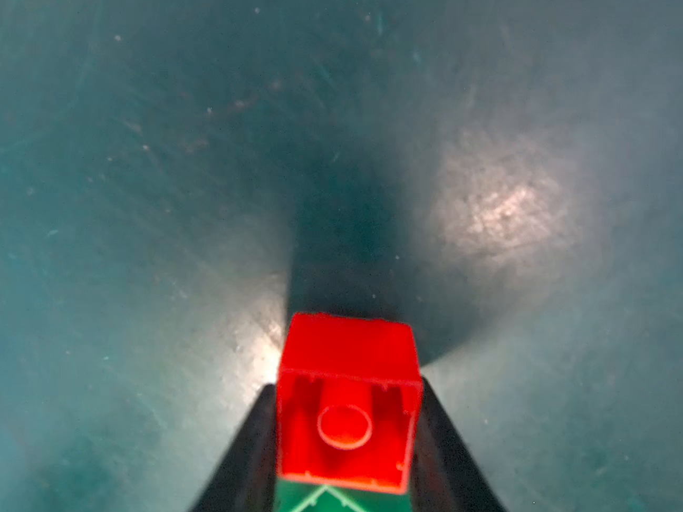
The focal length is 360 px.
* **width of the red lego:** 0.033 m
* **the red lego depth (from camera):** 0.082 m
